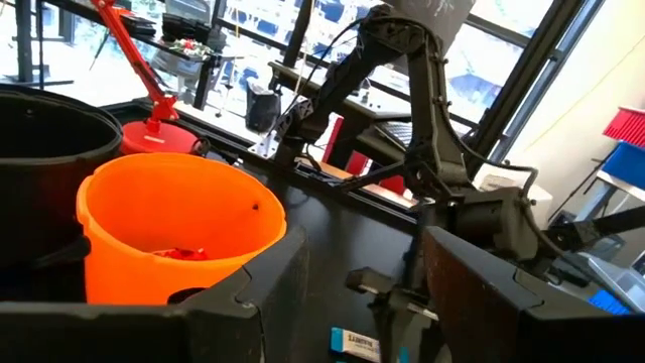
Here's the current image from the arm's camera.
Q1. The orange bucket width, in millimeters? Leave out the unit.
A1. 165

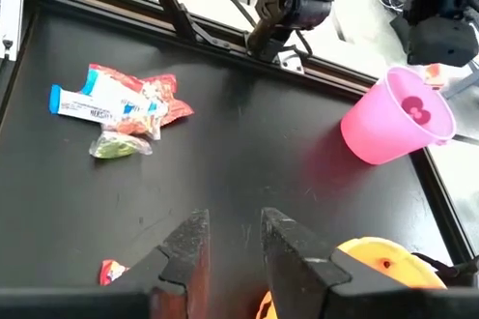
Q2. The bucket at x=398, y=121 width, in millimeters? Leave out the unit.
A2. 121

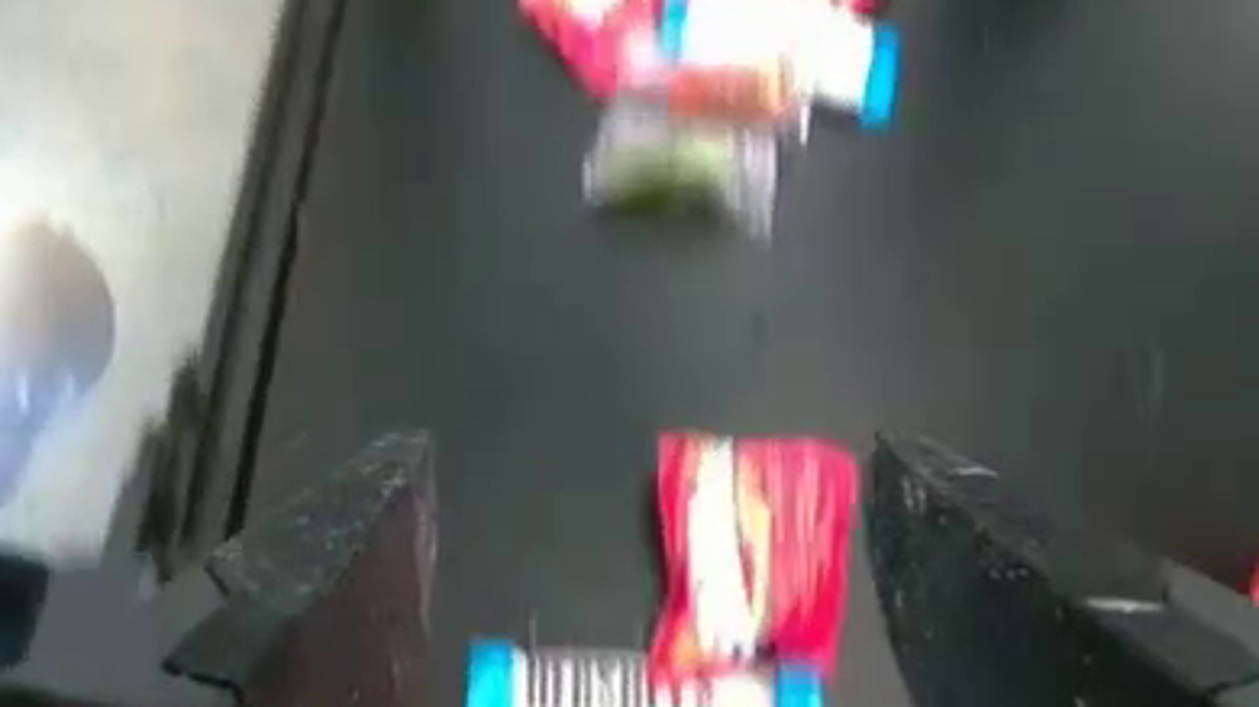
Q3. The red candy packet at x=753, y=492 width, in millimeters? Leave out the unit.
A3. 52

